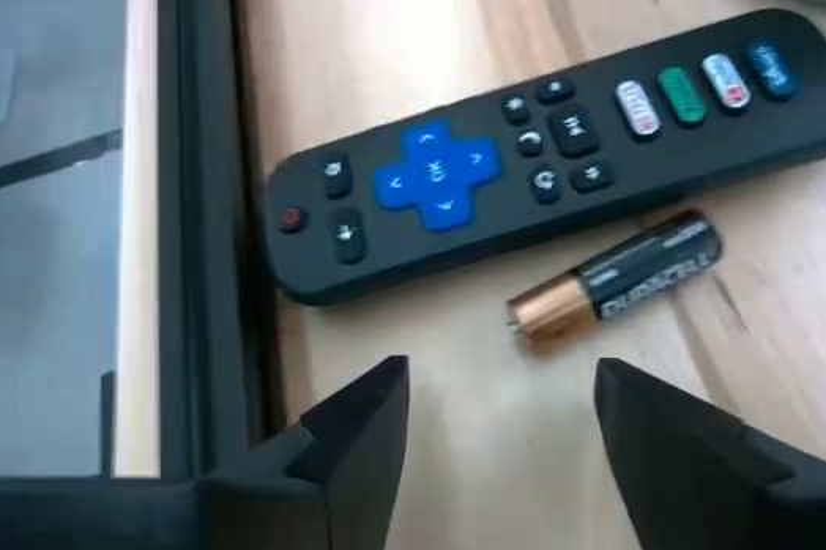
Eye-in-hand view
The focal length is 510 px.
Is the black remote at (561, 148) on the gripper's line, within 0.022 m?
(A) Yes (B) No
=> (B) No
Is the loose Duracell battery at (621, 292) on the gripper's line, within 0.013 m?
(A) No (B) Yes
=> (A) No
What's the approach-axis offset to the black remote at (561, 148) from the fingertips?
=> 0.020 m
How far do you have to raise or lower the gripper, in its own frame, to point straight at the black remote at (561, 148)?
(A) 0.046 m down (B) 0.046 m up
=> (B) 0.046 m up
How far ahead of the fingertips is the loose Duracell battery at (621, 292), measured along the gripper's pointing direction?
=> 0.006 m
